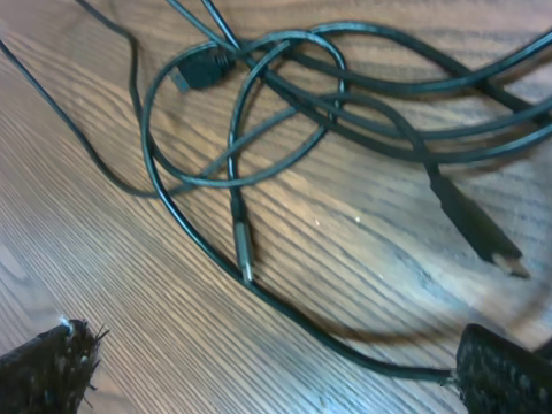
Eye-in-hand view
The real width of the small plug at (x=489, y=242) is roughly 0.5 inches.
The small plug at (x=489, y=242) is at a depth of 5.4 inches.
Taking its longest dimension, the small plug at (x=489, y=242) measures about 1.9 inches.
